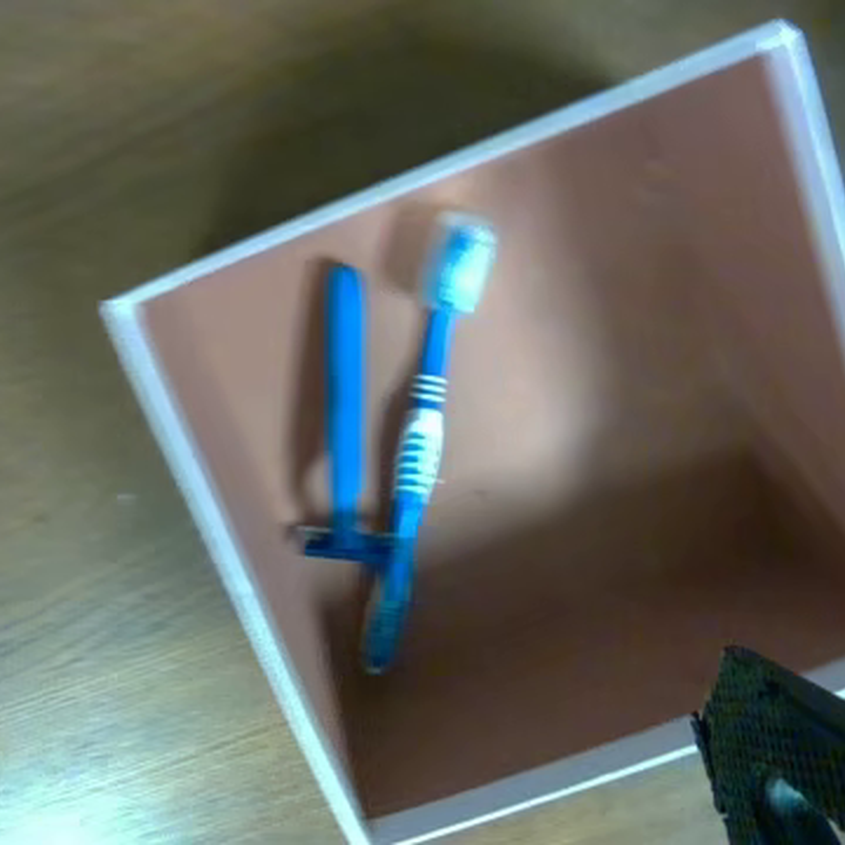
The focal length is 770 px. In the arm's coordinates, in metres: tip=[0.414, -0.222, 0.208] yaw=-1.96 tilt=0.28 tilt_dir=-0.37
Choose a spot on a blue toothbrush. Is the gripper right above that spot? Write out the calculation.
Blue toothbrush: pixel (454, 280)
Where the gripper would land: (344, 415)
Gap right in the picture ≈ 0.041 m
Gap up in the picture ≈ 0.053 m
Picture right, in the arm's axes = (cos(yaw), sin(yaw)) = (cos(-1.96), sin(-1.96)) = (-0.379, -0.925)
Picture up, in the arm's axes = (-sin(yaw), cos(yaw)) = (0.925, -0.379)
Move = gap right × picture right + gap up × picture up = 0.041 × (-0.379, -0.925) + 0.053 × (0.925, -0.379) = (0.033, -0.058) m
Target = tip + move = (0.414, -0.222) + (0.033, -0.058) = (0.447, -0.280) m
Distance to move = √(0.033² + (-0.058)²) = 0.067 m
Lined up (within 0.02 m)? 0.067 ≥ 0.02, so no
